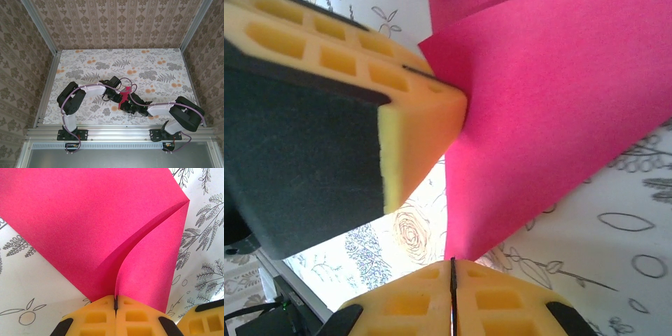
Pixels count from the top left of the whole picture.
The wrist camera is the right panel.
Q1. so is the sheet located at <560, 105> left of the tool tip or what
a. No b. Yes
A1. a. No

